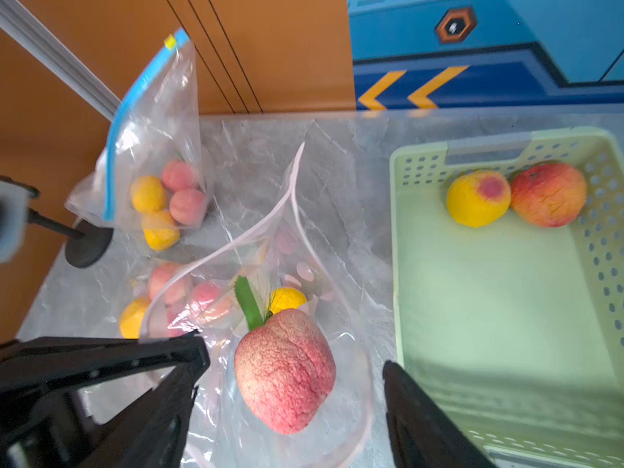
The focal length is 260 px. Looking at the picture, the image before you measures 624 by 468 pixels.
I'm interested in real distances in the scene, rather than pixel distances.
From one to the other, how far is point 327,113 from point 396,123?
0.126m

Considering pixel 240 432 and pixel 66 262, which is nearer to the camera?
pixel 240 432

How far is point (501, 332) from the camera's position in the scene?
32.0 centimetres

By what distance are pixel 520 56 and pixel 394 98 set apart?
0.165 metres

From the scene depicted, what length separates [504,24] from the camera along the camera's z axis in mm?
348

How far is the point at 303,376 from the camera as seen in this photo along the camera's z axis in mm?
156

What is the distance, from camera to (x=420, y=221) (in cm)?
38.3

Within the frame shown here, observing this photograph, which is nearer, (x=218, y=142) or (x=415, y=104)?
(x=415, y=104)

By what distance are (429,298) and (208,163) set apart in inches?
17.33

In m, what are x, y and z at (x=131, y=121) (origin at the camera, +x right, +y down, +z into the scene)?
(-0.240, -0.140, 0.324)

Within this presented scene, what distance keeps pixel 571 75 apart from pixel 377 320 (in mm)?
408

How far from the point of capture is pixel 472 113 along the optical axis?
44.5 cm

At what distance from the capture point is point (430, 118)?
44.5 cm

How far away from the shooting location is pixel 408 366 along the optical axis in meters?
0.329

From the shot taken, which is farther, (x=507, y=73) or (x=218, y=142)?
(x=218, y=142)

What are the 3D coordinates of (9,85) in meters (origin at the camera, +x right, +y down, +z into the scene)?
(-0.591, -0.271, 0.449)

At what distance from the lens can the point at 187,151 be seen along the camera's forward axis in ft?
1.166

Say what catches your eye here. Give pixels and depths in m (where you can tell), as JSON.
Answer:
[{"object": "pale green basket", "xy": [398, 243]}, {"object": "yellow fruit", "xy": [287, 299]}, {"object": "red-pink peach", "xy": [286, 373], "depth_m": 0.154}, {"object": "clear zip-top bag", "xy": [291, 177]}]
